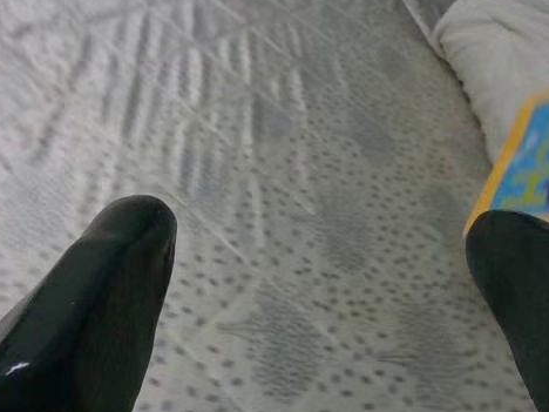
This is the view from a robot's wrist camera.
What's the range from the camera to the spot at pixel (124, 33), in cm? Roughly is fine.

The camera is 62 cm from the spot at pixel (124, 33).

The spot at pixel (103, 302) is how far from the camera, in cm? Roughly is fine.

The depth is 7 cm.

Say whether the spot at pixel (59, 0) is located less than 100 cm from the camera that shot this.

Yes

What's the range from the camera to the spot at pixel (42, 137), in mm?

Looks like 496 mm.

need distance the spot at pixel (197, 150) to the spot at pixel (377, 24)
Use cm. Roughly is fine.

About 46 cm.

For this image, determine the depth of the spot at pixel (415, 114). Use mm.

It's about 686 mm away.

